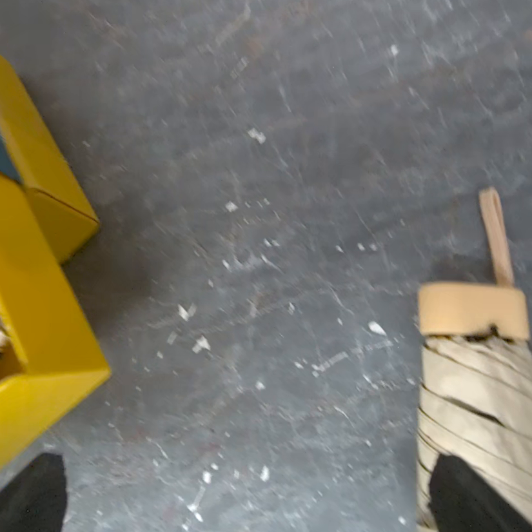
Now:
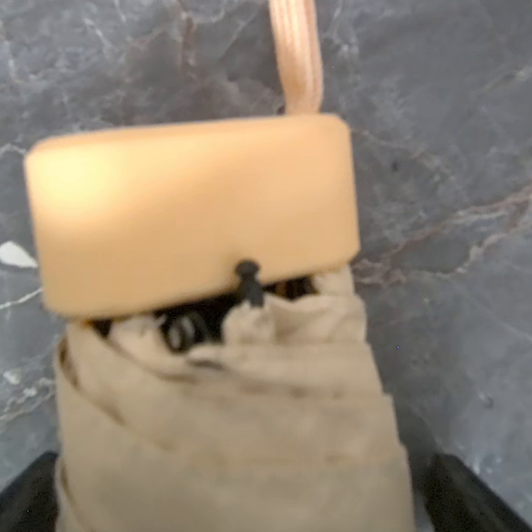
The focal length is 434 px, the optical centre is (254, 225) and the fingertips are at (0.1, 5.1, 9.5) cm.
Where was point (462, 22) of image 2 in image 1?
out of view
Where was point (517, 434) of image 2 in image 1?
out of view
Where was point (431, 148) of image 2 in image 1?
out of view
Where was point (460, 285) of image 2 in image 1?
out of view
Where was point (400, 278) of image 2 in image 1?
out of view
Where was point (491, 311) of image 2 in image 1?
out of view
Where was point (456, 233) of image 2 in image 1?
out of view
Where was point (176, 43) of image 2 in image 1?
[450, 259]
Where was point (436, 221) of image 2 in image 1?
out of view
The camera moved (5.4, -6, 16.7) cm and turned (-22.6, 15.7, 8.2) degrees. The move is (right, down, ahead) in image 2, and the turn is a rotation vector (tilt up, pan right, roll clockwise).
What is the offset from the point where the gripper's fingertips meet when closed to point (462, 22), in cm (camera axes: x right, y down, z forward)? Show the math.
Match in image 1: out of view, so can't triangulate
Depth ≈ 8.8 cm
Right of the camera ≈ 4.2 cm
Down from the camera ≈ -3.8 cm
From the fingertips = (right, down, depth) - fingertips = (4.2, -3.8, 8.8) - (0.1, 5.1, 9.5) = (4.1, -8.9, -0.7) cm
Would closing now pinch that exact spot? no
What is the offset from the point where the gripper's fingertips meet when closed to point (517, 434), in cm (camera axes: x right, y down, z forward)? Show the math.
Match in image 1: out of view, so can't triangulate
Depth ≈ 9.7 cm
Right of the camera ≈ 5.9 cm
Down from the camera ≈ 4.4 cm
From the fingertips = (right, down, depth) - fingertips = (5.9, 4.4, 9.7) - (0.1, 5.1, 9.5) = (5.8, -0.7, 0.2) cm
Would closing now pinch that exact spot? no
